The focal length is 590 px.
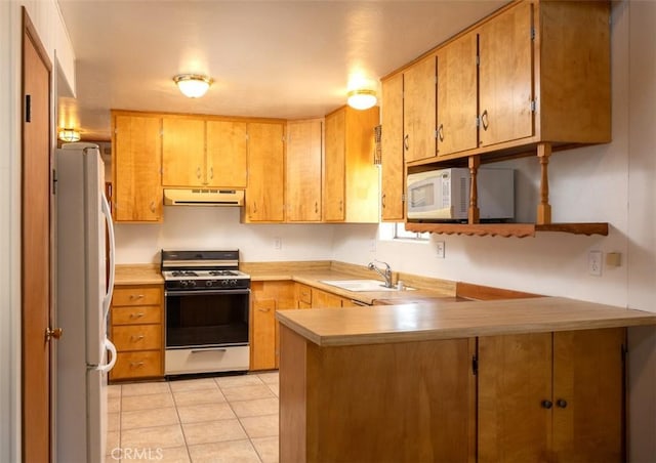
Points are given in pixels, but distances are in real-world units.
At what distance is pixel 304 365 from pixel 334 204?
3113 mm

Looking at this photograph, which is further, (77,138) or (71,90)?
(77,138)

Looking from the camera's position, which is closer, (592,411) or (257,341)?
(592,411)

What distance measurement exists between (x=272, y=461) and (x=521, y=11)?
8.79ft

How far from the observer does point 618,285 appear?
2.55 meters

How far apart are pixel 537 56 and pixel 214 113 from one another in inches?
132

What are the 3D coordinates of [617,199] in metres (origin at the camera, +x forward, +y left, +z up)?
(2.57, -1.27, 0.14)

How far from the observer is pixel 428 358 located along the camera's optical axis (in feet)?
7.35

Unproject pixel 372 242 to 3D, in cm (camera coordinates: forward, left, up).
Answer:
(513, -39, -9)

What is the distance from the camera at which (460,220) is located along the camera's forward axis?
3168mm

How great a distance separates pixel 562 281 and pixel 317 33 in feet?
5.77

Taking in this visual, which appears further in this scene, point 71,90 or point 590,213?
point 71,90

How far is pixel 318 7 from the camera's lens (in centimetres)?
271

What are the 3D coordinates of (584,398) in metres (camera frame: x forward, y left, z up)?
(2.43, -1.06, -0.69)

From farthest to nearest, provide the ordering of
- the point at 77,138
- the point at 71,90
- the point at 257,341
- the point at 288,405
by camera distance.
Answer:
1. the point at 77,138
2. the point at 257,341
3. the point at 71,90
4. the point at 288,405

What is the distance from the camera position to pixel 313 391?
2.11 metres

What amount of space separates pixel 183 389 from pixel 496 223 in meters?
3.04

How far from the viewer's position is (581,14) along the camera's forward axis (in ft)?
8.42

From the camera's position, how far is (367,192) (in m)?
4.97

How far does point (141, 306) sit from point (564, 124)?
3720 millimetres

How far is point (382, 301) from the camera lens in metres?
3.57

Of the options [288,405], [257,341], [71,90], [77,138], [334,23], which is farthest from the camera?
[77,138]

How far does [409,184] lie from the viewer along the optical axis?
3.54m
